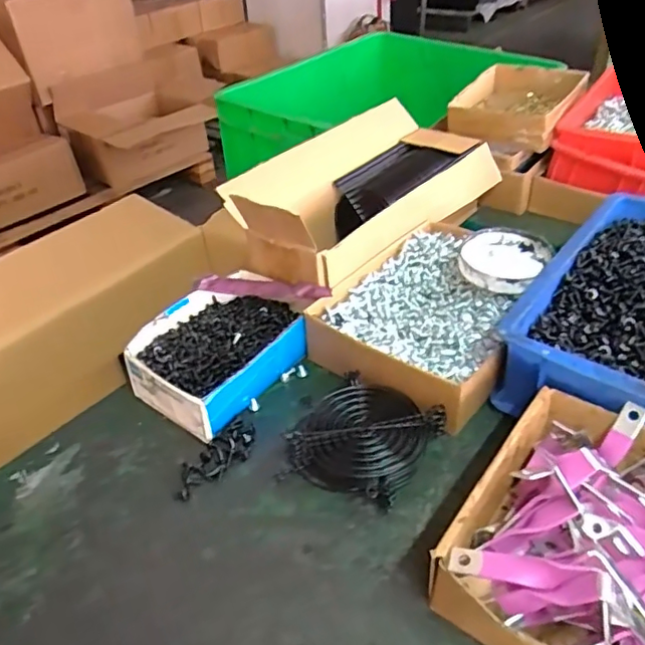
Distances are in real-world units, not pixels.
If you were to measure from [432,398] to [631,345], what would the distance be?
0.17m

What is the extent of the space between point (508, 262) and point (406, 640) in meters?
0.35

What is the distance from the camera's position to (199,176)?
250.5 centimetres

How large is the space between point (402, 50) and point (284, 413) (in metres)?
1.12

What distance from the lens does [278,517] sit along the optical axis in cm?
41.2

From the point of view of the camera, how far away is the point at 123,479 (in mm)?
449

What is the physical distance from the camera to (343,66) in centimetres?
127.6

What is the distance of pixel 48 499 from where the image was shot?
1.435 ft

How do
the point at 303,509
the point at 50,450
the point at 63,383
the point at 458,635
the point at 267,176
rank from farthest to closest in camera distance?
the point at 63,383
the point at 267,176
the point at 50,450
the point at 303,509
the point at 458,635

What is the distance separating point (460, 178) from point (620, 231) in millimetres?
182

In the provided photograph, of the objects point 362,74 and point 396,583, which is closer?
point 396,583

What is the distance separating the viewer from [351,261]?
544mm

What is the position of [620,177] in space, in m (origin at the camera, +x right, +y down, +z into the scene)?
(0.347, -0.169, 0.671)

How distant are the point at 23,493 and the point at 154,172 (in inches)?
82.92

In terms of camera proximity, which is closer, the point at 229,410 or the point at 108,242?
the point at 229,410

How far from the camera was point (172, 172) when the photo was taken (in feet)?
7.95

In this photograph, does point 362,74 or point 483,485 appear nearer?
point 483,485

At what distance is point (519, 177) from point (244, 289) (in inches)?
15.71

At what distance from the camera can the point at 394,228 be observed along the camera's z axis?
58.8 cm

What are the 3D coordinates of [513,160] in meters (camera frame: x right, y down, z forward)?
(0.239, -0.203, 0.720)

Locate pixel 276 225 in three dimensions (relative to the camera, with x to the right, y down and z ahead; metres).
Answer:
(-0.040, -0.085, 0.503)

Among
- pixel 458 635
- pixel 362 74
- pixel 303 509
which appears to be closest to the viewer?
pixel 458 635

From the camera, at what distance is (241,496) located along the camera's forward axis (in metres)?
0.43
